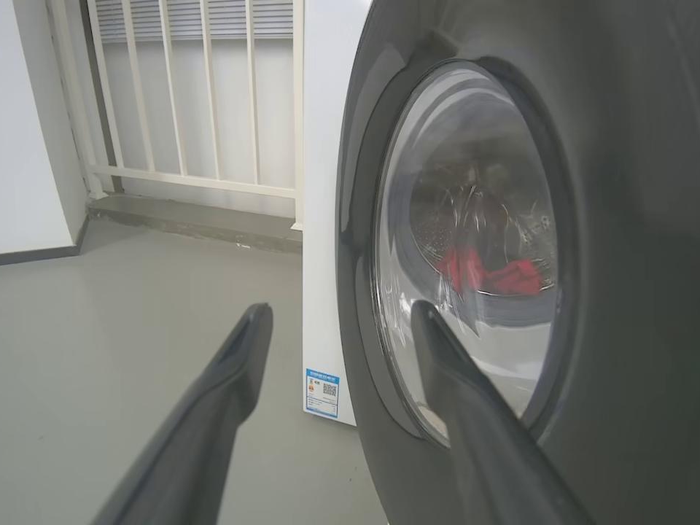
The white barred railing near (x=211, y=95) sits 1.4 m from the camera.
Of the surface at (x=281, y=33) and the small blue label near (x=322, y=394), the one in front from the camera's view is the small blue label near (x=322, y=394).
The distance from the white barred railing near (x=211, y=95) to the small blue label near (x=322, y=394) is 1.3 m.
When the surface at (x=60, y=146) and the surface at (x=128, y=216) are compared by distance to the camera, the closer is the surface at (x=60, y=146).
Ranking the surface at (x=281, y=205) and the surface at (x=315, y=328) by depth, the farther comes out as the surface at (x=281, y=205).
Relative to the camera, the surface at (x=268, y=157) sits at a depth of 1.5 m.
